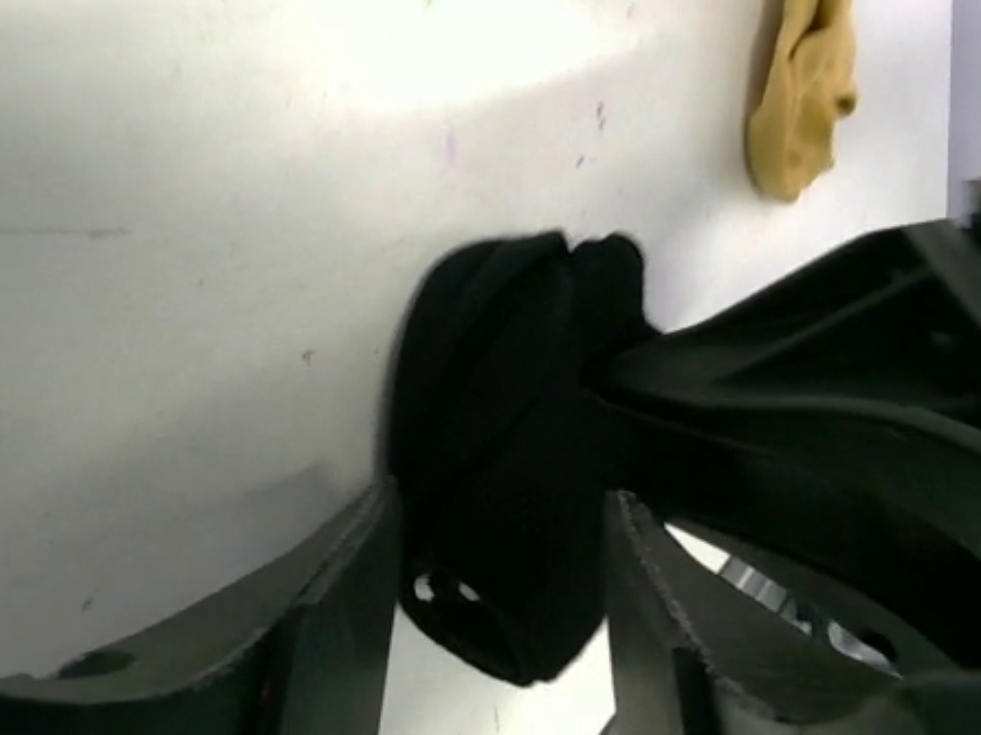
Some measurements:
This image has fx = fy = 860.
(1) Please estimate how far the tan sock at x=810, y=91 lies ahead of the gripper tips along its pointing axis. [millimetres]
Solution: 207
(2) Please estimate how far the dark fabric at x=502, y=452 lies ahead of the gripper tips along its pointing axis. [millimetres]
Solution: 31
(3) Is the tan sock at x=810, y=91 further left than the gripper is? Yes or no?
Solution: no
